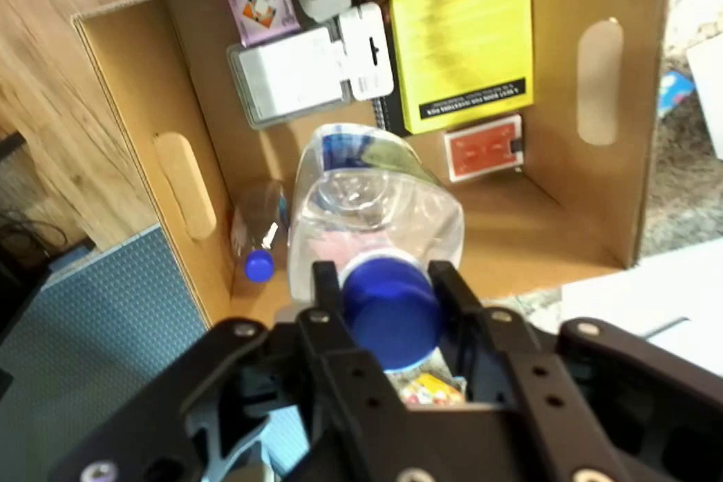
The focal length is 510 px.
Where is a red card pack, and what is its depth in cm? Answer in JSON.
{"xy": [482, 147], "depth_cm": 63.4}
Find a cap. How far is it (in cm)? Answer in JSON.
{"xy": [391, 315], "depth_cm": 15.2}
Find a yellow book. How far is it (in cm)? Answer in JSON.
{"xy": [463, 49], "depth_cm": 55.2}
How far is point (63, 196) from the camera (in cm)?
162.6
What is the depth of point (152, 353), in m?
1.944
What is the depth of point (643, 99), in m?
0.380
